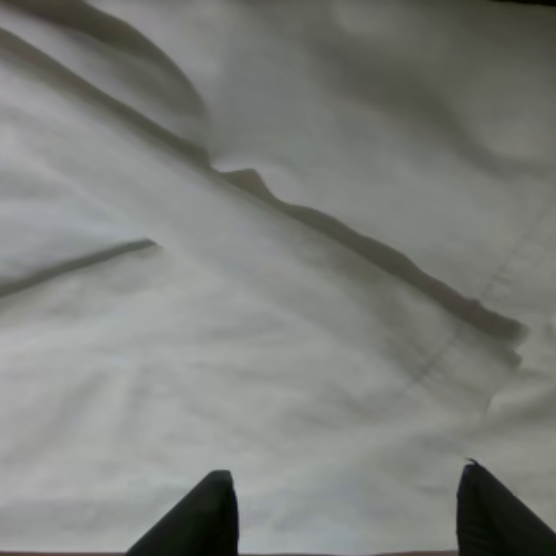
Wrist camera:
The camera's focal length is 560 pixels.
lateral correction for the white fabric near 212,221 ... left
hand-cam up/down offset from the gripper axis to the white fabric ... 2.3 cm up
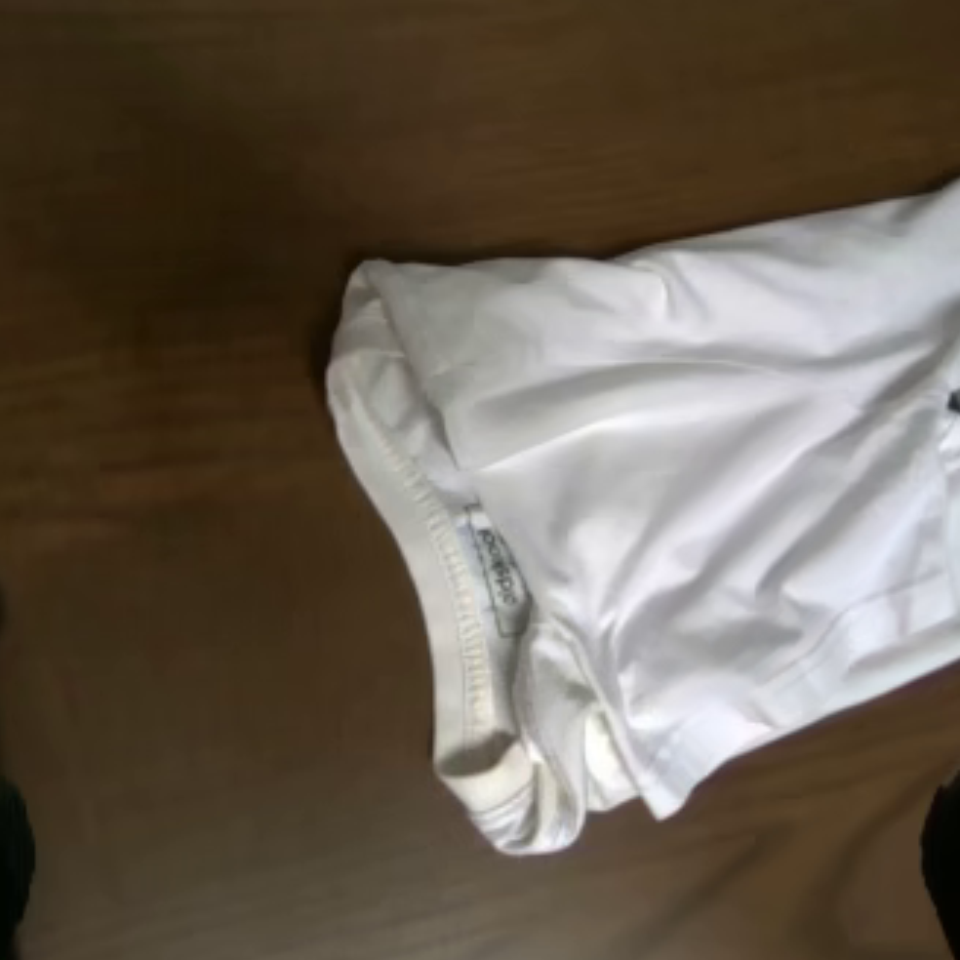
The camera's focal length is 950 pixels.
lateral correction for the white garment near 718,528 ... right
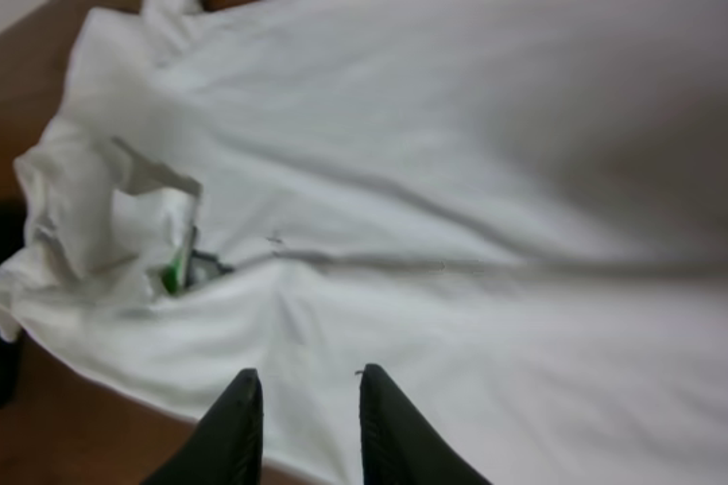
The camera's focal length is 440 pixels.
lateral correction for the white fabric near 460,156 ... right
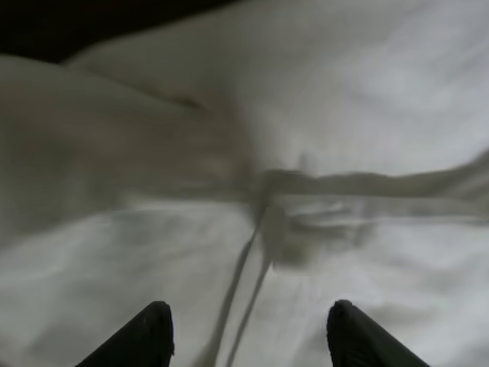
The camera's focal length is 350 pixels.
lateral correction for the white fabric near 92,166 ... left
